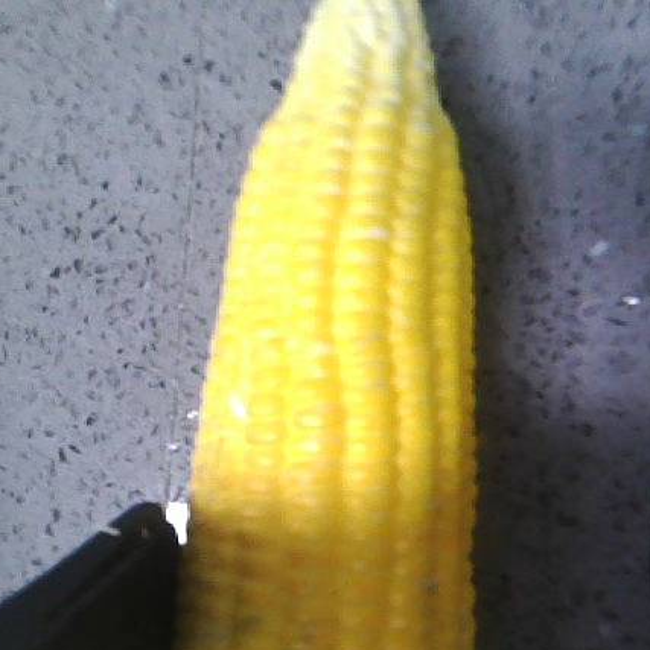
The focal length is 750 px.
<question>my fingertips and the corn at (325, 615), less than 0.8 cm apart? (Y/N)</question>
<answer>N</answer>
